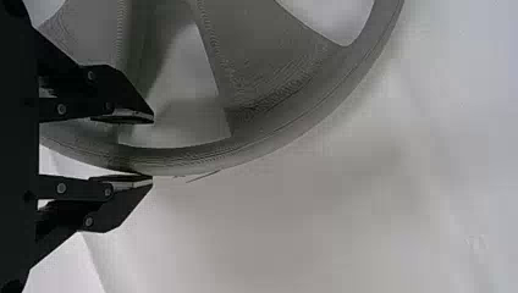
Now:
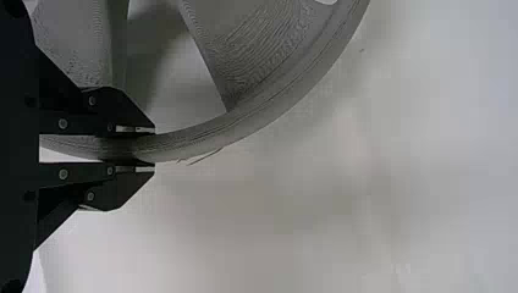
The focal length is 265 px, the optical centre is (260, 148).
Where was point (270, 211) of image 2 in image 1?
[325, 200]
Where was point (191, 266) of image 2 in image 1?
[252, 269]
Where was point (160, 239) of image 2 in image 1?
[215, 246]
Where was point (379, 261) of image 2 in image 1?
[451, 235]
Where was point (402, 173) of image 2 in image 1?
[463, 137]
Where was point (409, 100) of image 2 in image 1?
[460, 55]
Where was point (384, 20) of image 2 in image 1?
out of view
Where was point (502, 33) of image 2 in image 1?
out of view
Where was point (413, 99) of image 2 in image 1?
[464, 53]
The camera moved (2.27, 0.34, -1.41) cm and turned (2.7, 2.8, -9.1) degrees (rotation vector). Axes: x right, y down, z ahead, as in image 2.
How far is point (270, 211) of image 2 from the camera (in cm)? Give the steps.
Match in image 1: (325, 200)
Lens distortion: small
Without the rotation = (325, 200) rotated by (-2.7, -2.8, 9.1) degrees = (302, 221)
Shift in x = 302 - 270 = 32 px
Pixels from centre = 302 - 260 = 42 px
Depth = (focal length · move right - pixels from centre · move ahead) / shift = (265 · 2.27 - 42 · (-1.41)) / 32 = (601.55 - (-59.22)) / 32 = 660.77 / 32 = 20.6 cm
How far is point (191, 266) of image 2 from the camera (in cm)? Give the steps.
Match in image 1: (252, 269)
Lens distortion: small
Without the rotation = (252, 269) rotated by (-2.7, -2.8, 9.1) degrees = (218, 281)
Shift in x = 218 - 191 = 27 px
Pixels from centre = 218 - 260 = -42 px
Depth = (focal length · move right - pixels from centre · move ahead) / shift = (265 · 2.27 - (-42) · (-1.41)) / 27 = (601.55 - 59.22) / 27 = 542.33 / 27 = 20.1 cm
